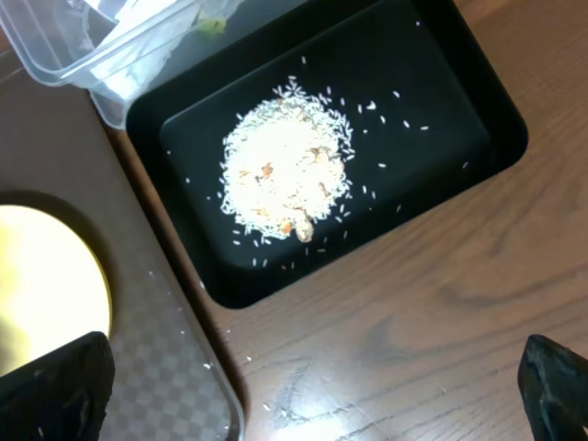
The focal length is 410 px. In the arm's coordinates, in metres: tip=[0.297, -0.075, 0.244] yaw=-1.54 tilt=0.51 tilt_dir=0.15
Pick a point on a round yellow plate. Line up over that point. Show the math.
Round yellow plate: at (7, 287)
Where the gripper would land: (332, 284)
Offset right in the image ≈ -0.287 m
Offset up in the image ≈ -0.006 m
Image right, in the arm's axes = (cos(yaw), sin(yaw)) = (cos(-1.54), sin(-1.54)) = (0.031, -1.000)
Image up, in the arm's axes = (-sin(yaw), cos(yaw)) = (1.000, 0.031)
Move = offset right · image right + offset up · image up = -0.287 · (0.031, -1.000) + (-0.006) · (1.000, 0.031) = (-0.015, 0.287) m
Goal = tip + move = (0.297, -0.075) + (-0.015, 0.287) = (0.282, 0.212) m
Distance to move = √((-0.015)² + 0.287²) = 0.287 m
Lined up to begin with (within 0.02 m)? 0.287 ≥ 0.02, so no
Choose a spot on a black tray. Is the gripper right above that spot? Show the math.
Black tray: at (383, 43)
Where the gripper would land: (332, 284)
Offset right in the image ≈ 0.043 m
Offset up in the image ≈ 0.205 m
Image right, in the arm's axes = (cos(yaw), sin(yaw)) = (cos(-1.54), sin(-1.54)) = (0.031, -1.000)
Image up, in the arm's axes = (-sin(yaw), cos(yaw)) = (1.000, 0.031)
Move = offset right · image right + offset up · image up = 0.043 · (0.031, -1.000) + 0.205 · (1.000, 0.031) = (0.206, -0.037) m
Goal = tip + move = (0.297, -0.075) + (0.206, -0.037) = (0.503, -0.112) m
Distance to move = √(0.206² + (-0.037)²) = 0.209 m
Lined up (within 0.02 m)? 0.209 ≥ 0.02, so no
